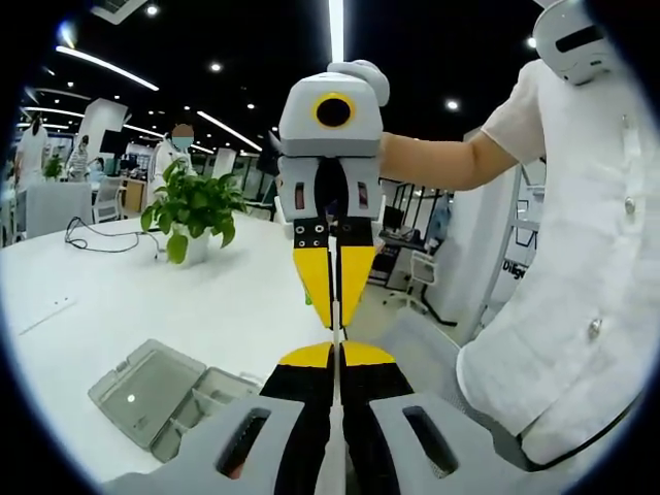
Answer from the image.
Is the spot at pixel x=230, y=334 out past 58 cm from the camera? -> No
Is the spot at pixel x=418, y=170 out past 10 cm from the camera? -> Yes
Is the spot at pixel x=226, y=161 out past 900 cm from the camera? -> No
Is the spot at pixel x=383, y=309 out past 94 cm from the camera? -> Yes
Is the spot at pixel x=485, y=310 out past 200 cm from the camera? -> No
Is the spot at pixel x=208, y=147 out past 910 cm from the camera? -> No
